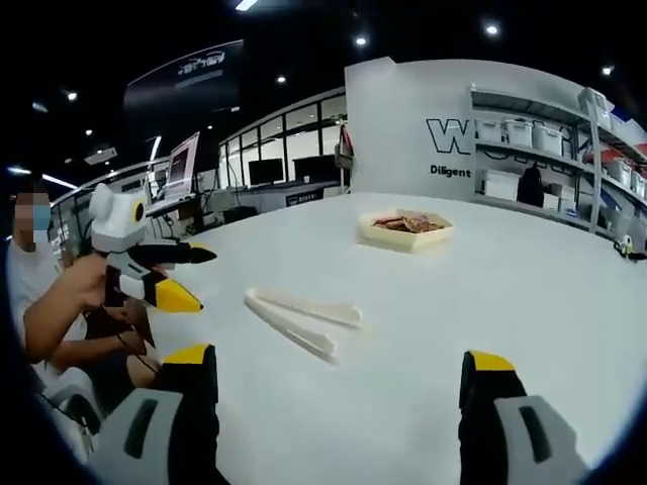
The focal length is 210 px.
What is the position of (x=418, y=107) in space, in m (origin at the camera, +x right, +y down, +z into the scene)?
(1.014, -1.819, 2.013)

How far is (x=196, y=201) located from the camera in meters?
0.66

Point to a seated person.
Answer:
[47,292]

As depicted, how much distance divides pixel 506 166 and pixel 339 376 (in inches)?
107.30

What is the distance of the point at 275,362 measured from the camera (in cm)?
15.6

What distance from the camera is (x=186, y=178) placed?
605 mm

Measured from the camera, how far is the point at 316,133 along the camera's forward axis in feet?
11.11

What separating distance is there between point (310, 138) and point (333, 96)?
0.92 meters

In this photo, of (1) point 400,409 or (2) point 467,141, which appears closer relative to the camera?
(1) point 400,409

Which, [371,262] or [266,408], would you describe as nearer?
[266,408]

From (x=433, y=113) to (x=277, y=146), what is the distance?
3.13 metres

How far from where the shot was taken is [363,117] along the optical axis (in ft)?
7.87

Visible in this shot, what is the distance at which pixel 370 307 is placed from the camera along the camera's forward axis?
22.1cm

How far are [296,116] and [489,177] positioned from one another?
3517 millimetres

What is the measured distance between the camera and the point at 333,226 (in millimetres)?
531

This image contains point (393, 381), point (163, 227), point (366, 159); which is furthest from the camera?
point (366, 159)

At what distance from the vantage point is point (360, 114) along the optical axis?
7.869 ft

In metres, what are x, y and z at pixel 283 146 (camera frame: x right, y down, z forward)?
(-1.056, -2.222, 3.829)

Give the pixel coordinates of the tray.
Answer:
(404,229)
